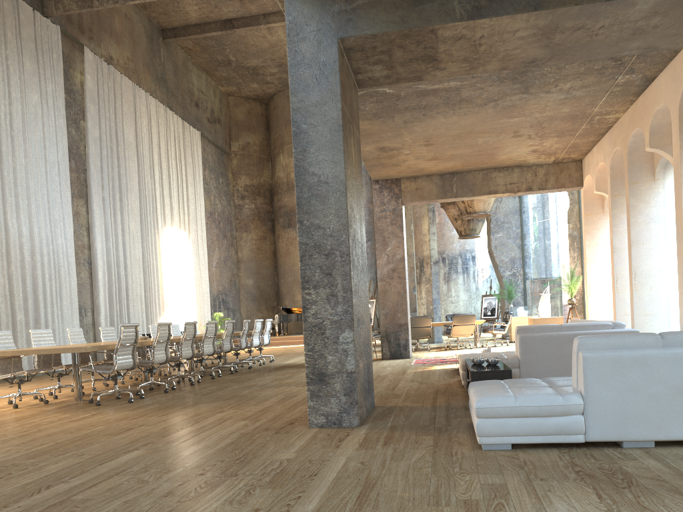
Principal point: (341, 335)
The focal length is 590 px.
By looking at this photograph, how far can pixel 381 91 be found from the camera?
762cm

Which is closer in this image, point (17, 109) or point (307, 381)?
point (307, 381)

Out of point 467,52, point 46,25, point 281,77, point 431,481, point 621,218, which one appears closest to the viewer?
point 431,481

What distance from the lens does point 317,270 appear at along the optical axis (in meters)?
4.99

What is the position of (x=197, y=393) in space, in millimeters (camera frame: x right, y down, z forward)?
(-2028, 812, 8231)

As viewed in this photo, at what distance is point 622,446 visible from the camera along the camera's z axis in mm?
3757

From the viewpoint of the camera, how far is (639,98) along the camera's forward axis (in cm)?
837

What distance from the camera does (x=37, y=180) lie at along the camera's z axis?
13.7m

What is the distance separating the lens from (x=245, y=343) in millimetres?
12397

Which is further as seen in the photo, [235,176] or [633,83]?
[235,176]

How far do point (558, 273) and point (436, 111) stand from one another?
2102 centimetres

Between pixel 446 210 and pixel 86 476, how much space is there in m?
19.2

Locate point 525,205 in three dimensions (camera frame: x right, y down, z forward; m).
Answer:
(8.17, -5.78, 25.98)

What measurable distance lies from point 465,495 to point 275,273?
1034 inches

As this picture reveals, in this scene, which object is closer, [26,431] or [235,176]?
[26,431]

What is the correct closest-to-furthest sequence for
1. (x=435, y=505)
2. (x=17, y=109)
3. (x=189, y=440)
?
1. (x=435, y=505)
2. (x=189, y=440)
3. (x=17, y=109)

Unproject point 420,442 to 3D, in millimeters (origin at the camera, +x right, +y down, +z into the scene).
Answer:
(571, 774, 4232)

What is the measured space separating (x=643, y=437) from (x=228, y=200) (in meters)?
24.9

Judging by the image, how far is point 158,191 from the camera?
772 inches

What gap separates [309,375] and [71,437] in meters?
2.21

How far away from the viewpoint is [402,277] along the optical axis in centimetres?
1252

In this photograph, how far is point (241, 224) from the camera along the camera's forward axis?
27.4 meters

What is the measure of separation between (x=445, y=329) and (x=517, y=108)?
8.24 meters
